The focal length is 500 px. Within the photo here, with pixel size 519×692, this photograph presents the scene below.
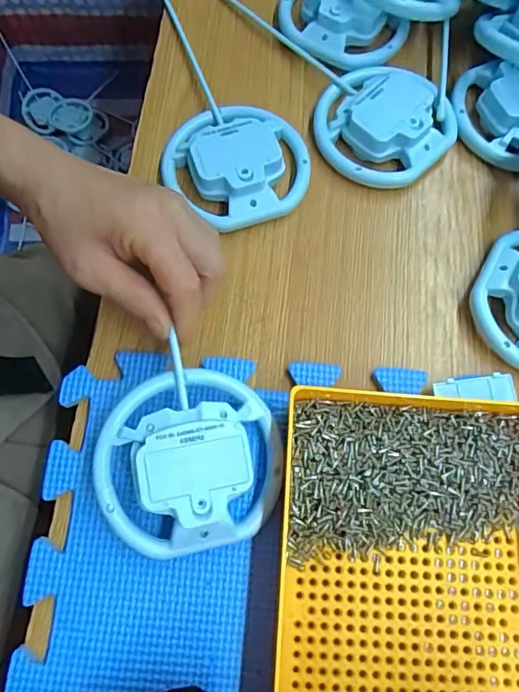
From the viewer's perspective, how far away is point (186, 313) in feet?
0.950

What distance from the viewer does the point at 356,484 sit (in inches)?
11.01

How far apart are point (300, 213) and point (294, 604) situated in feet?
0.836

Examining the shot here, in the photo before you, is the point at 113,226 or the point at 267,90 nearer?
the point at 113,226

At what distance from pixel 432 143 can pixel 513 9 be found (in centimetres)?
12.1

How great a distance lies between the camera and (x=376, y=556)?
28.4cm

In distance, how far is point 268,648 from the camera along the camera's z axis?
281mm

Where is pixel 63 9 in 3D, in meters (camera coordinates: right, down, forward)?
(-0.463, -0.797, 1.177)

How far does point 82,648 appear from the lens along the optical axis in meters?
0.283

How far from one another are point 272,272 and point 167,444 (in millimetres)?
147

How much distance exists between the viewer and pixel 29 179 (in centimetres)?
27.3

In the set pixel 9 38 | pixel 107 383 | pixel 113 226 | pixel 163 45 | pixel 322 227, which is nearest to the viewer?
pixel 113 226

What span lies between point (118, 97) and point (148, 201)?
49.27 inches

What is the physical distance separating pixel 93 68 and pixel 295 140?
3.876 ft

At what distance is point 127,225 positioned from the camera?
0.262 m

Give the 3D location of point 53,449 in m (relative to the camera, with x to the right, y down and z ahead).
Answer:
(-0.124, 0.061, 0.310)

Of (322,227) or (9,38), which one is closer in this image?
(322,227)

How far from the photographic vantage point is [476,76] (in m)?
0.386

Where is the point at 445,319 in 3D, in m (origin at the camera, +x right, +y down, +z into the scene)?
(0.128, -0.019, 0.344)

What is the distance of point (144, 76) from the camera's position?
1.285 meters

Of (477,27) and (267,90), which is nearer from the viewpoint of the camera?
(477,27)

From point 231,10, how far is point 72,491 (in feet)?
1.292

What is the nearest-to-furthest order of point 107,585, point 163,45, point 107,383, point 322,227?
point 107,585
point 107,383
point 322,227
point 163,45
